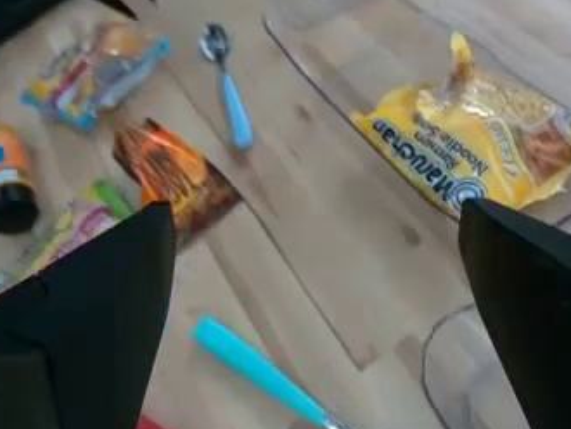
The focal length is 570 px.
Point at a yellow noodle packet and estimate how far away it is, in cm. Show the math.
Location: (478, 137)
Edge pixels: (404, 87), (555, 193)
Size in pixels = sqrt((555 - 404)^2 + (193 - 87)^2) = 184 px
True size: about 12.1 cm
Depth = focal length * true size / size in pixels = 570 * 12.1 / 184 = 37.5 cm
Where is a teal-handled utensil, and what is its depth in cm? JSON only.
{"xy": [217, 338], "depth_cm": 38.8}
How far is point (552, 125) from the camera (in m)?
0.361
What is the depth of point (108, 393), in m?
0.075
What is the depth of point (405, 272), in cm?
38.4
